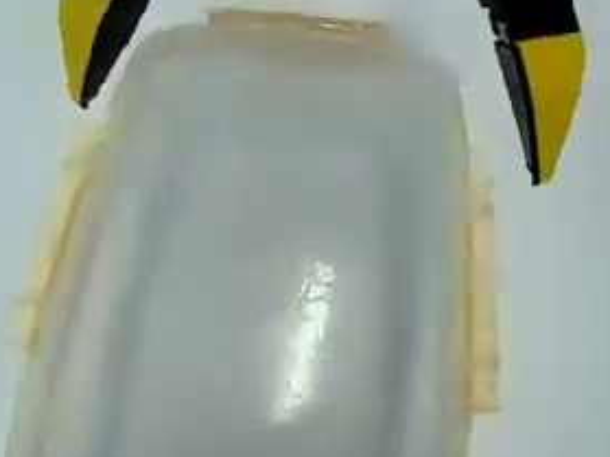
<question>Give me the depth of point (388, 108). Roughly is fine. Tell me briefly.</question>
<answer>About 23 cm.</answer>
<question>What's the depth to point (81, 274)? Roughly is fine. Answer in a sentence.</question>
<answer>Its depth is about 18 cm.</answer>
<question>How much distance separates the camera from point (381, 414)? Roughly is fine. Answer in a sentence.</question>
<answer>I'd estimate 16 cm.</answer>
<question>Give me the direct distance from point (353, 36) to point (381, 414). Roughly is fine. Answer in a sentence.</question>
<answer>I get 20 cm.</answer>
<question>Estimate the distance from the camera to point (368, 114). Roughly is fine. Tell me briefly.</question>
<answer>Looks like 22 cm.</answer>
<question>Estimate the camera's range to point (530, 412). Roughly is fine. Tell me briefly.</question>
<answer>Roughly 16 cm from the viewpoint.</answer>
